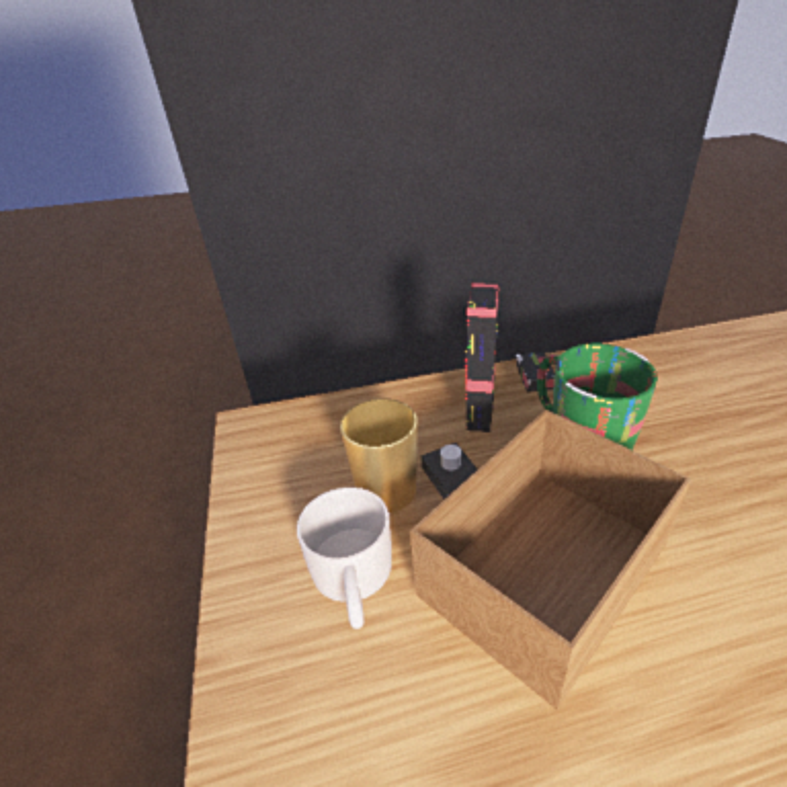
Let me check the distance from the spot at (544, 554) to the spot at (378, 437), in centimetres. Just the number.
19
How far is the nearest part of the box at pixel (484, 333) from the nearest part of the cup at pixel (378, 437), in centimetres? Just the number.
9
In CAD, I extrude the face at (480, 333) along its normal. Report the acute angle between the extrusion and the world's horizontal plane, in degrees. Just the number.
0
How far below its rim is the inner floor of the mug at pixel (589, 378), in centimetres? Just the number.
11
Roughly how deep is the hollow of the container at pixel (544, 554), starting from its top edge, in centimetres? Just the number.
8
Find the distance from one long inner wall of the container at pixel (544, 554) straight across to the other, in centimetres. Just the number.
13
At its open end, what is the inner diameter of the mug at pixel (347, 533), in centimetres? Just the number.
7
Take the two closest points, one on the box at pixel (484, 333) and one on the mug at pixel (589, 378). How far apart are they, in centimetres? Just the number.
5
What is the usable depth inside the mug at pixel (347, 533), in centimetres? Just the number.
5
